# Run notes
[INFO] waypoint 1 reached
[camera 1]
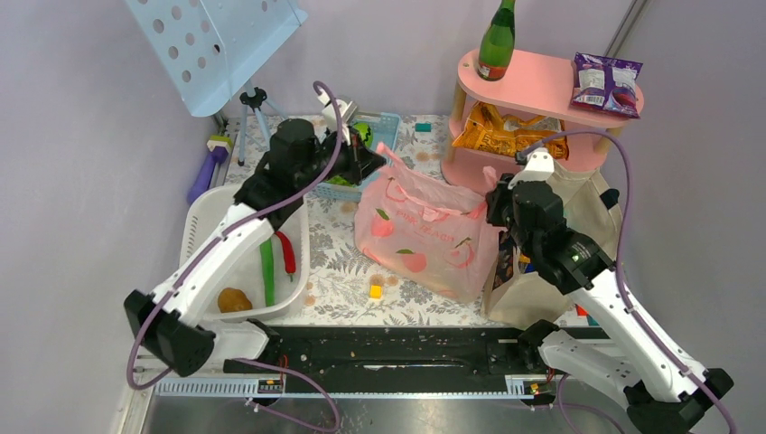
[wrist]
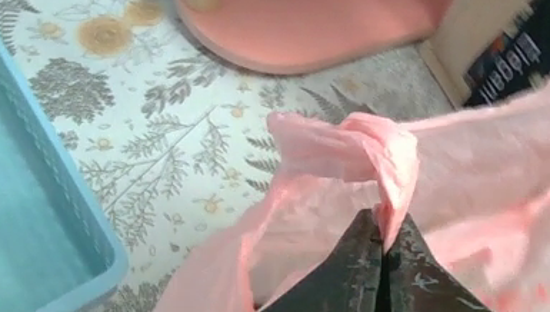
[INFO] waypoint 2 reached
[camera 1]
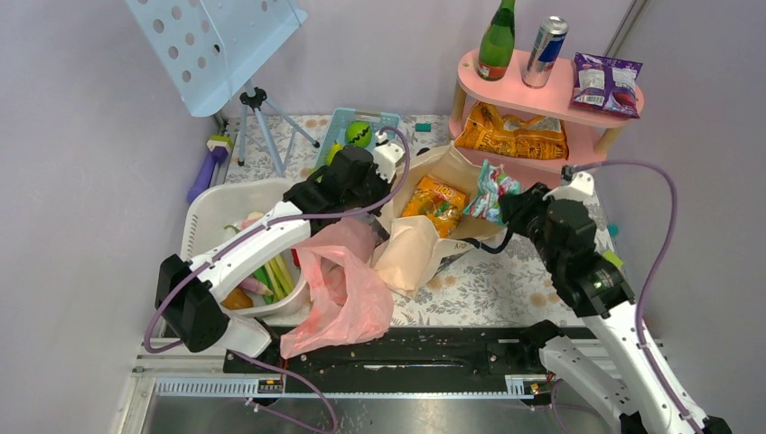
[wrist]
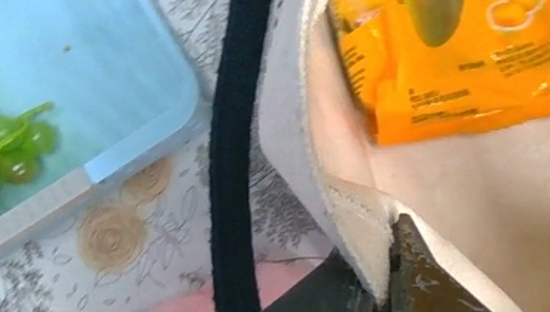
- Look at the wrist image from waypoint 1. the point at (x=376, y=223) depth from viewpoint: 5.1 inches
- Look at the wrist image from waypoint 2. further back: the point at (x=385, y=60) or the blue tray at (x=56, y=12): The blue tray at (x=56, y=12)
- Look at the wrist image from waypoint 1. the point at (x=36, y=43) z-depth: 21.2 inches
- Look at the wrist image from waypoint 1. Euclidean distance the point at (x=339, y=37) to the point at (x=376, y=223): 17.4 inches
